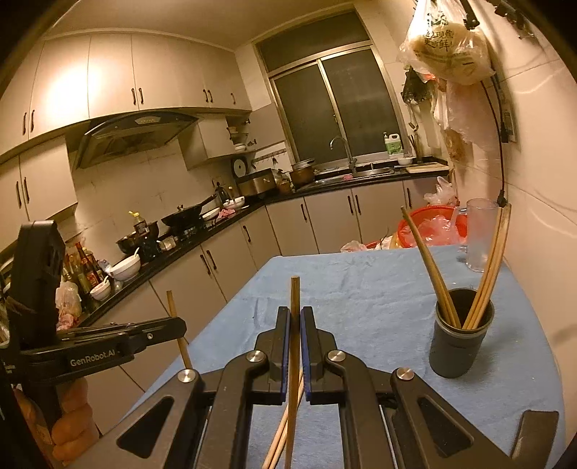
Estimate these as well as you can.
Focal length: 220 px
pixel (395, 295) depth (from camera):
0.41 metres
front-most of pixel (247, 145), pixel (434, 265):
pixel (434, 265)
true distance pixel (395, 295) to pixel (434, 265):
0.20 metres
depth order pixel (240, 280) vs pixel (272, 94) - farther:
pixel (272, 94)
